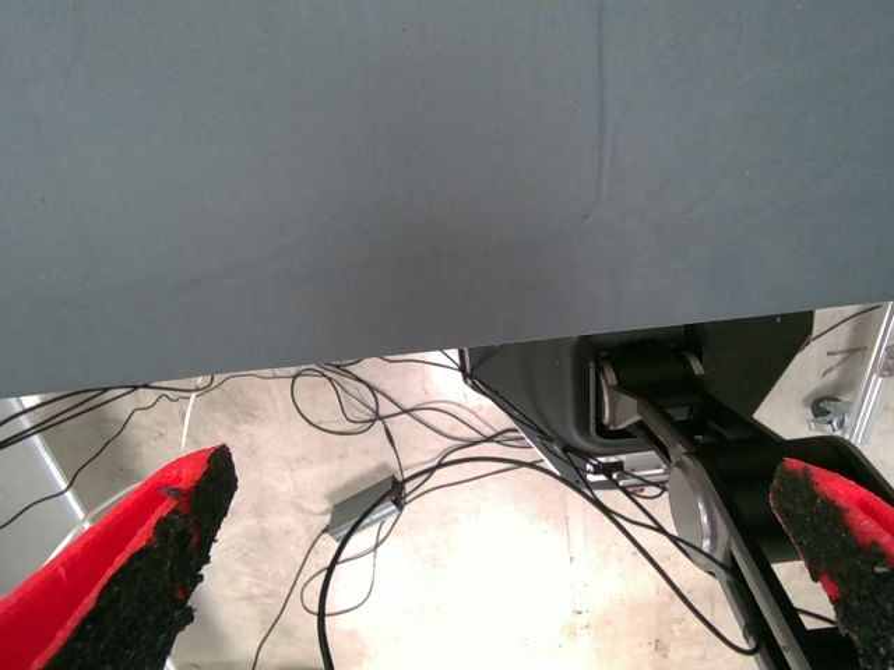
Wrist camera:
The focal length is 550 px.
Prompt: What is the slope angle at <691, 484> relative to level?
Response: 87 degrees

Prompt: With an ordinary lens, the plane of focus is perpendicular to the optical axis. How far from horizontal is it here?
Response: 26 degrees

